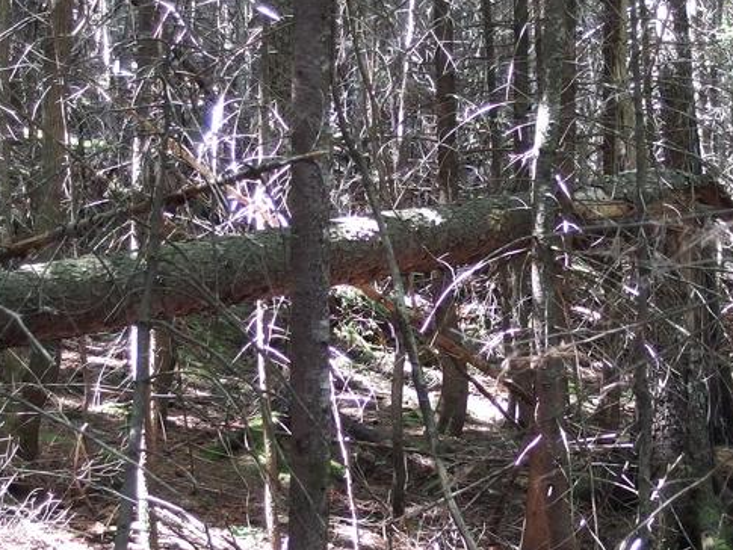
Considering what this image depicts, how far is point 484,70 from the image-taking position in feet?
45.3

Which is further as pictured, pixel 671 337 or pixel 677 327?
pixel 671 337

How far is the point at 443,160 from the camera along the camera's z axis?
1110cm

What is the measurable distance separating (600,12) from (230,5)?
17.0 feet

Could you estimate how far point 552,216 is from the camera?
24.8ft

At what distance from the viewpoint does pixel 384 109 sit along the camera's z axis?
9.19 m

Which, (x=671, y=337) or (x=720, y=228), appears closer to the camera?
(x=720, y=228)

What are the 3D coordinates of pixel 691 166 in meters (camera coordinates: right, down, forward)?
(2.73, -0.91, 10.30)

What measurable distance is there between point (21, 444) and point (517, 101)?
17.5 feet

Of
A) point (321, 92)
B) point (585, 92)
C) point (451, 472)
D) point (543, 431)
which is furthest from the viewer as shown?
point (451, 472)

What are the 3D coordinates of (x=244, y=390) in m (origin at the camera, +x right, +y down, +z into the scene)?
(-0.78, 0.74, 7.93)

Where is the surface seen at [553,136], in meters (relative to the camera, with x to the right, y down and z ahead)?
(1.13, -0.83, 7.43)

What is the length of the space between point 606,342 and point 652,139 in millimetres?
1738

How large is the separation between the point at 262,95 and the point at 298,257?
2.56 meters

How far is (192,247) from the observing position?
748 centimetres

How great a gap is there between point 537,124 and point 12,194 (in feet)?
18.9

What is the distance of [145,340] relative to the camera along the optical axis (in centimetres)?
585

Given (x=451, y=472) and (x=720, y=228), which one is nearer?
(x=720, y=228)

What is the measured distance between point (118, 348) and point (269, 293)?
2.56 meters

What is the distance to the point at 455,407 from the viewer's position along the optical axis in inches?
520

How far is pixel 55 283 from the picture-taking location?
7.10 m

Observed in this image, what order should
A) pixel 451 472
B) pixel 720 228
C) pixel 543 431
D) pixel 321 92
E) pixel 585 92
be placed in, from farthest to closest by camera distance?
1. pixel 451 472
2. pixel 585 92
3. pixel 543 431
4. pixel 321 92
5. pixel 720 228

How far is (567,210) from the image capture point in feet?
27.1
